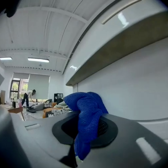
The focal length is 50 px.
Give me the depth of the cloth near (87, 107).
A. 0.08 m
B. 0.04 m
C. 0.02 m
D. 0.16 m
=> A
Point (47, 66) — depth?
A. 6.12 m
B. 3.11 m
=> B
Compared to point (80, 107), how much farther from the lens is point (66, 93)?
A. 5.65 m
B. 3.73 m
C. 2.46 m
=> C
